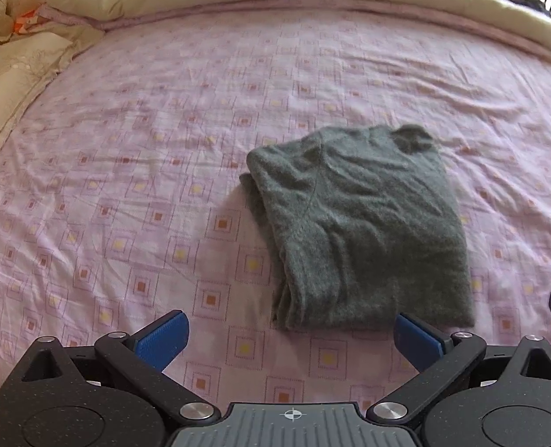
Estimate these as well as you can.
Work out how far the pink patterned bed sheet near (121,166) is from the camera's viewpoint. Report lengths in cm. Approximately 42.0cm.
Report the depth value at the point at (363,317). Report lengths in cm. Approximately 27.3cm.
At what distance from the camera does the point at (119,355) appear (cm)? Approximately 8.2cm.
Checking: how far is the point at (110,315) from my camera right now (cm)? Approximately 31.5cm.
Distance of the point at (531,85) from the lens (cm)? Approximately 51.7cm.
